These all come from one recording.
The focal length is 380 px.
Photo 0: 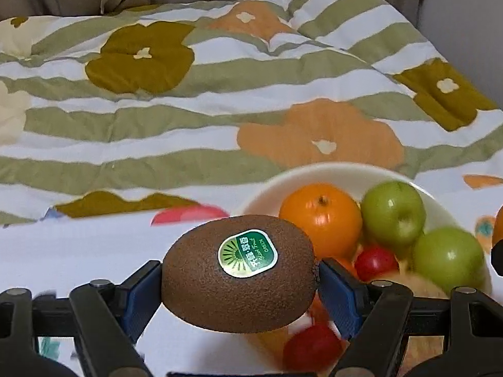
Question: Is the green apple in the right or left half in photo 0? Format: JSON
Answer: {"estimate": "right"}

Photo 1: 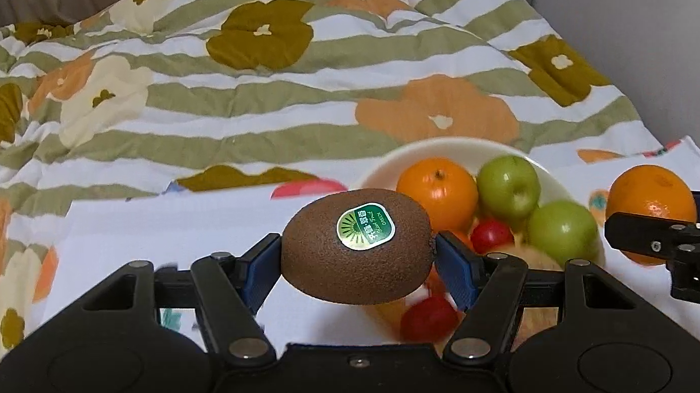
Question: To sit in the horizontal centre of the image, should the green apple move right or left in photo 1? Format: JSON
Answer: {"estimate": "left"}

